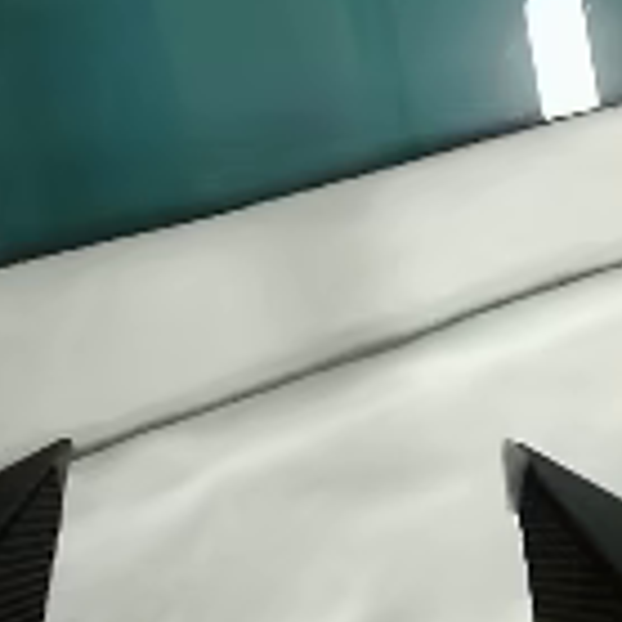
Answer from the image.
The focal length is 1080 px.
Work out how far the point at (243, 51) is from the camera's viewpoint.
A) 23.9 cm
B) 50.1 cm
A
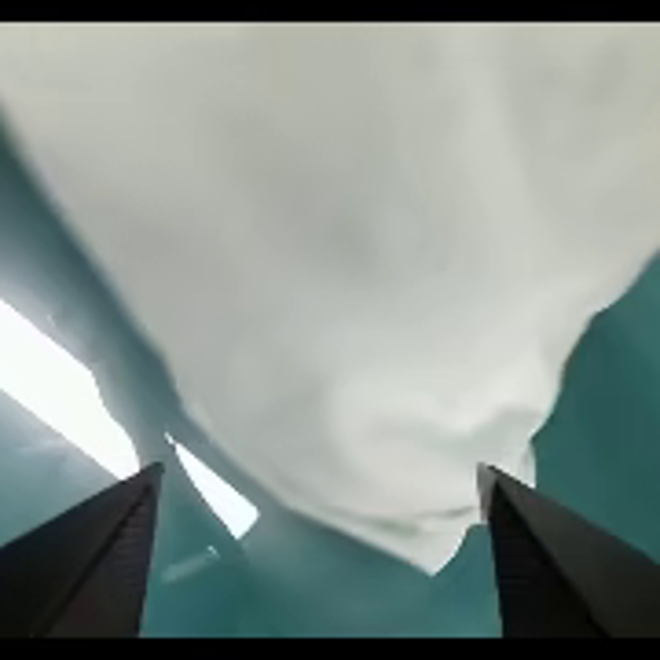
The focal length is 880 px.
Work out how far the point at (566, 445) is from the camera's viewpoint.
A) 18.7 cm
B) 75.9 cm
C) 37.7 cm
C
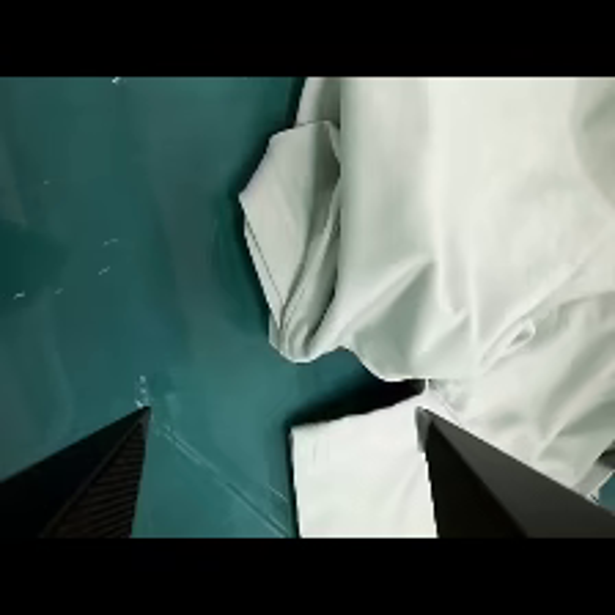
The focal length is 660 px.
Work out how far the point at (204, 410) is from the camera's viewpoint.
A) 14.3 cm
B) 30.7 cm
B
